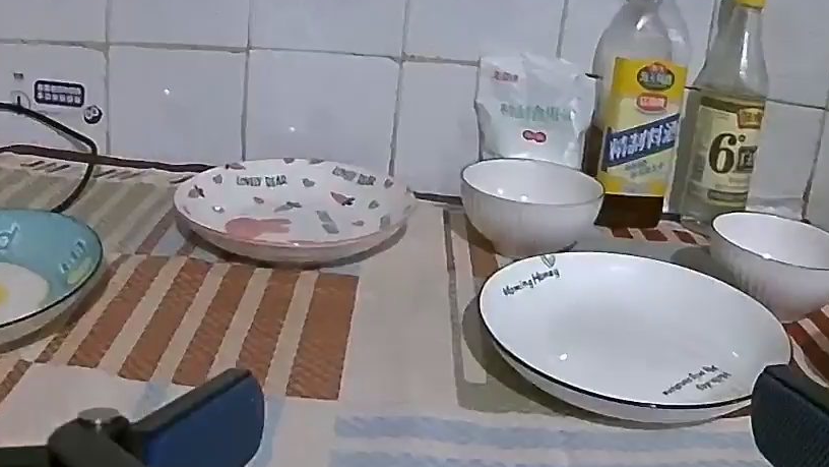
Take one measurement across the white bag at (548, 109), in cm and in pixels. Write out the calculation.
True size ≈ 11.2 cm
Opposite edges: (476, 102), (591, 114)
Size in the image = √((591 − 476)² + (114 − 102)²) = 116 px
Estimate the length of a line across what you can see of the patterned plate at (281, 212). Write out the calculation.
True size ≈ 19.5 cm
Opposite edges: (174, 205), (408, 217)
Size in the image = √((408 − 174)² + (217 − 205)²) = 234 px
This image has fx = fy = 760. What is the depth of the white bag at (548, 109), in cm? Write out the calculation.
Distance = focal length × true size / size in the image = 760 × 11.2 / 116 = 73.4 cm
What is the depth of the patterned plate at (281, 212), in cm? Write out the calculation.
Distance = focal length × true size / size in the image = 760 × 19.5 / 234 = 63.3 cm
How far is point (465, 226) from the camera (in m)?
0.680
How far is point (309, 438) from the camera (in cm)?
37.3
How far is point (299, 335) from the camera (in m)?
0.467
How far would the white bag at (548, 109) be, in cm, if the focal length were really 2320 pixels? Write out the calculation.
Distance = focal length × true size / size in the image = 2320 × 11.2 / 116 = 224.0 cm
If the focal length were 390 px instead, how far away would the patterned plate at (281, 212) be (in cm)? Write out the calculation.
Distance = focal length × true size / size in the image = 390 × 19.5 / 234 = 32.5 cm
